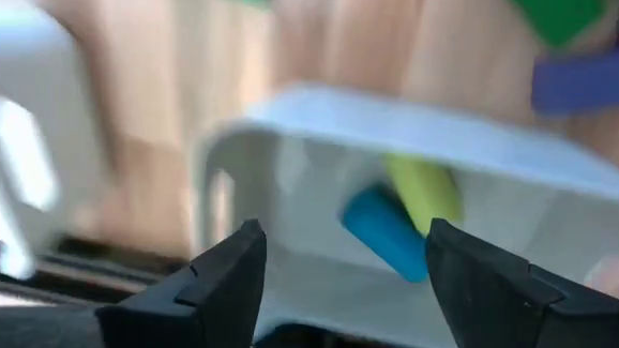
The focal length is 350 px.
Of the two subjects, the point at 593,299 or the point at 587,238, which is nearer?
the point at 593,299

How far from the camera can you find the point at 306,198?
0.236 meters

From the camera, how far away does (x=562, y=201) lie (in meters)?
0.205

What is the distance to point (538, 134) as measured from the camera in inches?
7.46

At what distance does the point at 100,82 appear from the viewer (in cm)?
21.8

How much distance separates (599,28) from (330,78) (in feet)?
0.428

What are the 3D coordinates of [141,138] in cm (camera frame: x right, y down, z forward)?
(-11.3, -2.4, 23.5)

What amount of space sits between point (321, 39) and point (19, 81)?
5.90 inches

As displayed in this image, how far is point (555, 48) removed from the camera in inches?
6.59

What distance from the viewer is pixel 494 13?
6.54 inches

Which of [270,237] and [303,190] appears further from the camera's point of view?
[270,237]

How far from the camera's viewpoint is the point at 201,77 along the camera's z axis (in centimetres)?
20.6

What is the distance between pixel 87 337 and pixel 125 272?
0.914 feet

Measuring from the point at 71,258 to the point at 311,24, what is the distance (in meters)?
0.263

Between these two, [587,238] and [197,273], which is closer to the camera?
[197,273]

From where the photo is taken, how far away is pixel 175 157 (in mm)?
238

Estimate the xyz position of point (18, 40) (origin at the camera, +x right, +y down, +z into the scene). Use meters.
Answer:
(-0.141, -0.065, 0.168)

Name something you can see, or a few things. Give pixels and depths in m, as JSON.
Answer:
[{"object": "yellow-green block", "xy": [425, 187], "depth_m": 0.191}, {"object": "blue block", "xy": [382, 230], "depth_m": 0.210}]
